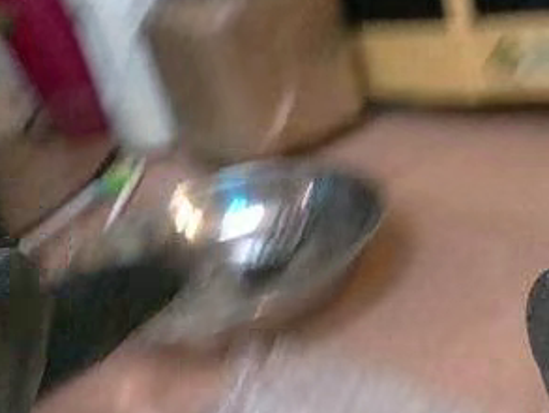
- From pixel <25, 233>, how far is pixel <130, 207>, in millimeters?
- Around 73 mm
- What's the camera's distance to pixel <53, 201>, in millimeters?
- Around 557 mm
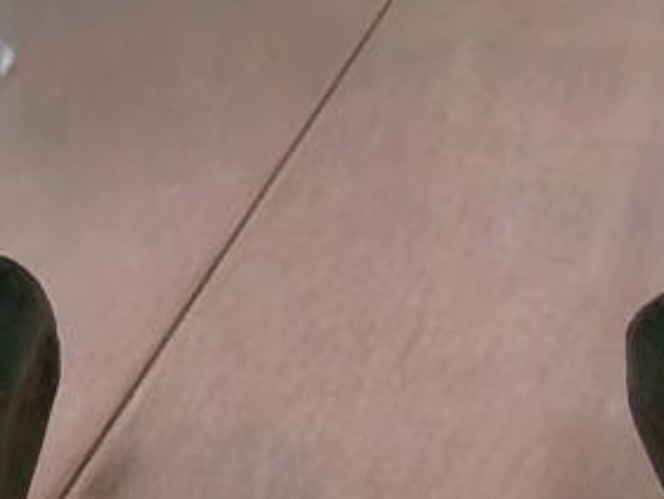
- From pixel <86, 197>, how far is pixel <402, 55>, in millimeters?
- Around 116 mm
- What's the camera's distance to pixel <36, 178>, in millimeters?
- Around 246 mm
